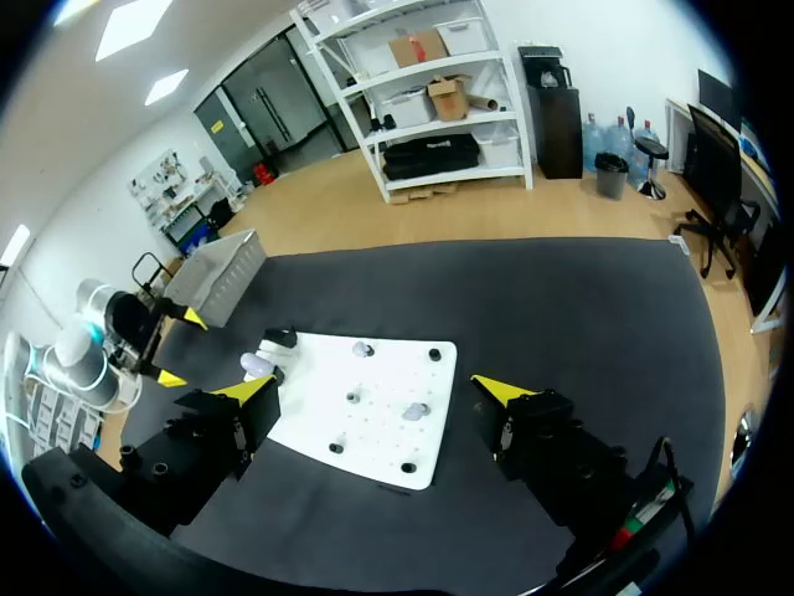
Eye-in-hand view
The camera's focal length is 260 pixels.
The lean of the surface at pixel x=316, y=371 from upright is 90 deg.
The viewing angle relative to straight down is 44 deg.
